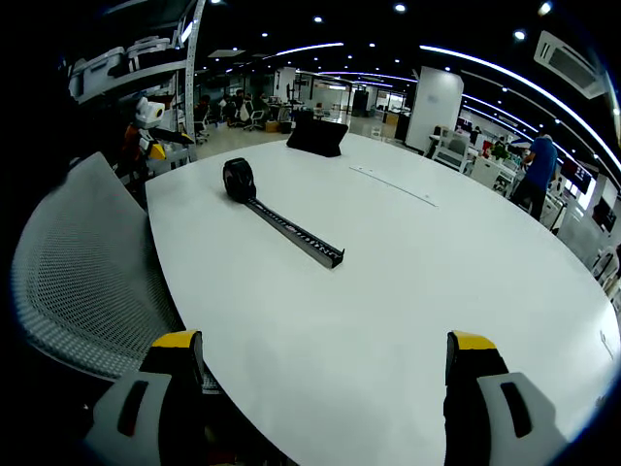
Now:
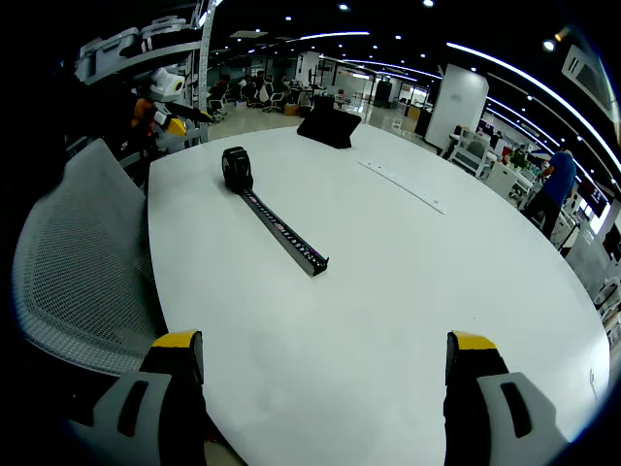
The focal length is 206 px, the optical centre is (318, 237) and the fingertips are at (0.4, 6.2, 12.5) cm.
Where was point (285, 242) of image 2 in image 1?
[299, 241]
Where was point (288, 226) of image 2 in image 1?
[299, 227]
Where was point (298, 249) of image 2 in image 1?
[313, 245]
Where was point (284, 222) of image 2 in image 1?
[295, 224]
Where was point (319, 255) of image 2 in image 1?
[334, 249]
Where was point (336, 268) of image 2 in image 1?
[350, 260]
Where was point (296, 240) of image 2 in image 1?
[309, 238]
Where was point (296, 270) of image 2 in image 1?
[313, 264]
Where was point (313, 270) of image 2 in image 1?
[331, 263]
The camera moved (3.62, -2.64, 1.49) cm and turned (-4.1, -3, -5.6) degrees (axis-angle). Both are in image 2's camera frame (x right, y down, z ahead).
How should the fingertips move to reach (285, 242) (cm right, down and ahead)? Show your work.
Same point in image 1: (299, 241)
Lens distortion: small
Corrected for the turn = (299, 241) rotated by (4.1, 3, 5.6) degrees = (310, 225)
Parallax in x = 310 - 285 = 25 px
Pixels from centre = 310 - 318 = -8 px
Depth = (focal length * move right - pixels from centre * move ahead) / parallax = (206 * 3.62 - (-8) * 1.49) / 25 = (745.72 - (-11.92)) / 25 = 757.64 / 25 = 30.3 cm
Right of the camera = (x - centre x) * depth / focal length = (285 - 318) * 30.3 / 206 = -4.9 cm
Down from the camera = (y - centre y) * depth / focal length = (242 - 237) * 30.3 / 206 = 0.7 cm
From the fingertips = (right, down, depth) - fingertips = (-4.9, 0.7, 30.3) - (0.4, 6.2, 12.5) = (-5.3, -5.5, 17.8) cm
Between the fingers? no
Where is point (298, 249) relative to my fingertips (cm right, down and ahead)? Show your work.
Same point in image 1: (313, 245)
Lens distortion: small
Corrected for the turn = (313, 245) rotated by (4.1, 3, 5.6) degrees = (324, 230)
Parallax in x = 324 - 298 = 26 px
Pixels from centre = 324 - 318 = 6 px
Depth = (focal length * move right - pixels from centre * move ahead) / parallax = (206 * 3.62 - 6 * 1.49) / 26 = (745.72 - 8.94) / 26 = 736.78 / 26 = 28.3 cm
Right of the camera ~ -2.7 cm
Down from the camera ~ 1.5 cm
From the fingertips = (right, down, depth) - fingertips = (-2.7, 1.5, 28.3) - (0.4, 6.2, 12.5) = (-3.1, -4.7, 15.8) cm
Between the fingers? no
